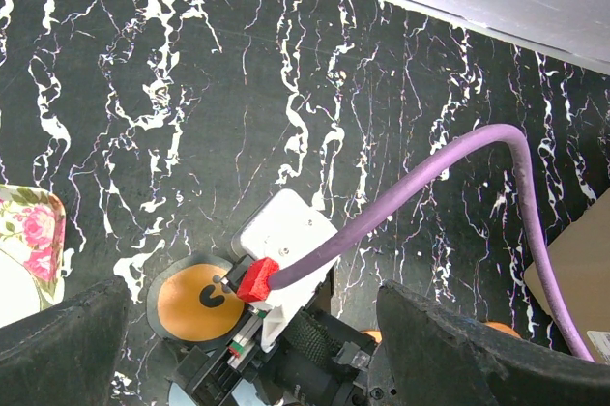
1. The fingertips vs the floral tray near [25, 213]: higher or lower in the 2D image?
lower
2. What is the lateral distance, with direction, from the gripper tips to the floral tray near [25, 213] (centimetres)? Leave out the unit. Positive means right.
-18.4
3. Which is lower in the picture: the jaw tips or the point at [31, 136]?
the jaw tips
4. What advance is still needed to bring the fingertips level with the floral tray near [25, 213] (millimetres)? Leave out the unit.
145
